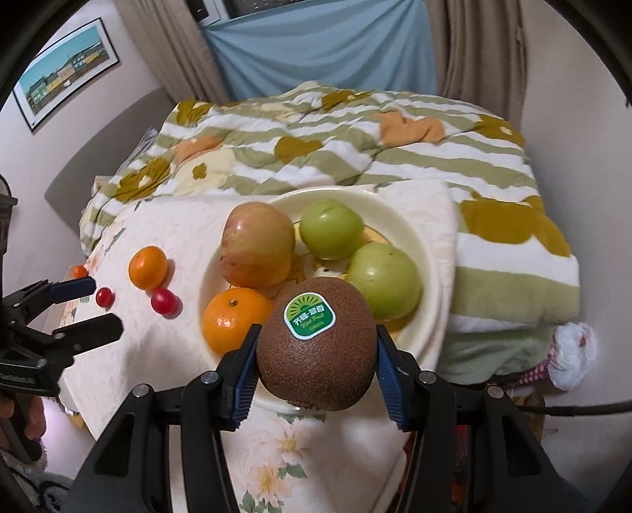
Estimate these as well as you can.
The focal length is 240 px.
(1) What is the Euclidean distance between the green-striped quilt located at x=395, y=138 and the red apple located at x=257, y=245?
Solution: 63.3 cm
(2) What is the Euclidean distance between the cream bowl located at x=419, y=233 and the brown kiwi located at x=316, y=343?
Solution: 13.4 cm
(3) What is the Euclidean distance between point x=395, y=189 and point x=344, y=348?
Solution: 21.8 cm
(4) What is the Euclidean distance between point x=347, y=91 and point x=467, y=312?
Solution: 106.8 cm
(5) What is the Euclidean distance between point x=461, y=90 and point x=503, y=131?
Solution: 43.6 cm
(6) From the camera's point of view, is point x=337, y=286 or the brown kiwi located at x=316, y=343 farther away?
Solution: point x=337, y=286
